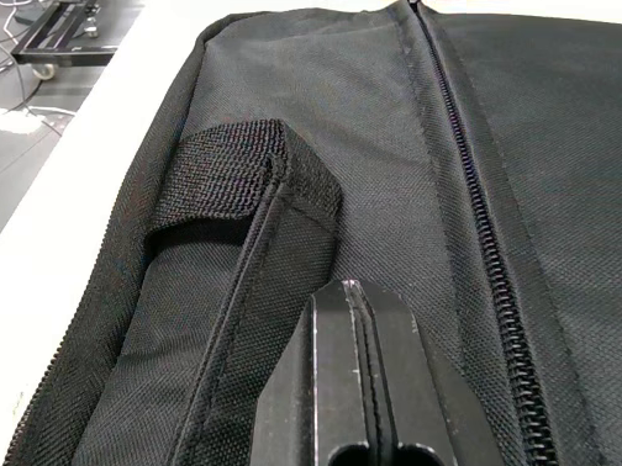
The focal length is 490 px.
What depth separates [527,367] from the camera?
3.10 inches

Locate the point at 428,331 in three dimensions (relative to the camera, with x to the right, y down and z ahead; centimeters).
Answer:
(2.3, 1.9, 9.2)

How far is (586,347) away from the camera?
0.084m

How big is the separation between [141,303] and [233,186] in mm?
34

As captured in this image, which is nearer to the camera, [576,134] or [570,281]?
[570,281]

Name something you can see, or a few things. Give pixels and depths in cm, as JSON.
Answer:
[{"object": "fine-toothed zipper", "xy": [475, 194], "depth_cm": 11.2}, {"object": "ribbed webbing handle", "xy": [230, 181], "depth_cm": 11.5}]

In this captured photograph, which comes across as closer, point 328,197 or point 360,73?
point 328,197

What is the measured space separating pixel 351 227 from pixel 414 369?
55mm

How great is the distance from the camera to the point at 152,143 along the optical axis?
14.3cm

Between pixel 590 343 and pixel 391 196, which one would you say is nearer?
pixel 590 343

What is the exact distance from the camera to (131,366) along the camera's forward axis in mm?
97

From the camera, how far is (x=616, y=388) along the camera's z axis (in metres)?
0.079

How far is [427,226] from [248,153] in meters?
0.046

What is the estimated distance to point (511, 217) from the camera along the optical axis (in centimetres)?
10.6

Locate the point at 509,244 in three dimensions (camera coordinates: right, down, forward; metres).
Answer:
(0.040, 0.002, 0.099)

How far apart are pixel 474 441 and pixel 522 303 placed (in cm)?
3.7

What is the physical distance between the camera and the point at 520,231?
104mm

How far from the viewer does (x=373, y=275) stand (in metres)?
0.105
